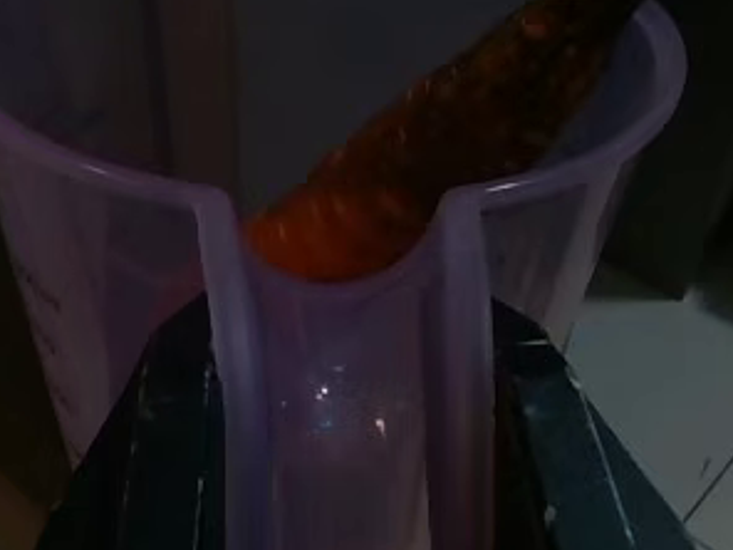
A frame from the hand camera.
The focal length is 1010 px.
Assess if the spot at pixel (x=21, y=38) is at a larger distance from the camera than the spot at pixel (x=281, y=35). True or false?
Answer: False.
i need the depth for the spot at pixel (x=216, y=429)
Answer: 7.8 centimetres from the camera.
I need to know: is the spot at pixel (x=159, y=481) over 5.4 centimetres from the camera? True or false?
Answer: True.
From this vantage point, how far off is the spot at pixel (x=144, y=400)?
Answer: The spot at pixel (x=144, y=400) sits about 7.8 centimetres away.
